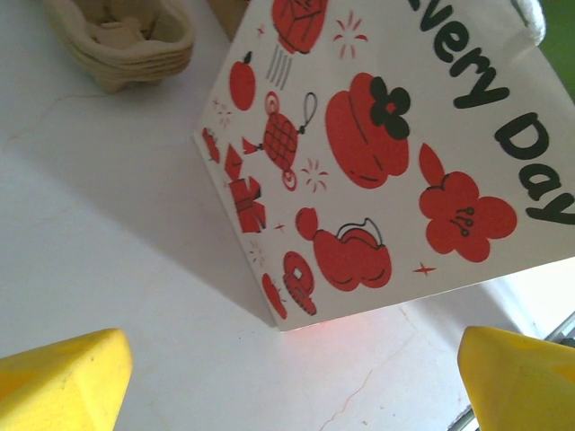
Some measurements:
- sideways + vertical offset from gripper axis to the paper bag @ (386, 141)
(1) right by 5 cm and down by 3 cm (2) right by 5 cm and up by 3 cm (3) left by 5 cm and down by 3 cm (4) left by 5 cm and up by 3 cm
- (2) right by 5 cm and up by 3 cm
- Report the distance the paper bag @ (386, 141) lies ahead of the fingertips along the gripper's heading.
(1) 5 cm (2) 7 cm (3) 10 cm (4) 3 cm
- (3) 10 cm
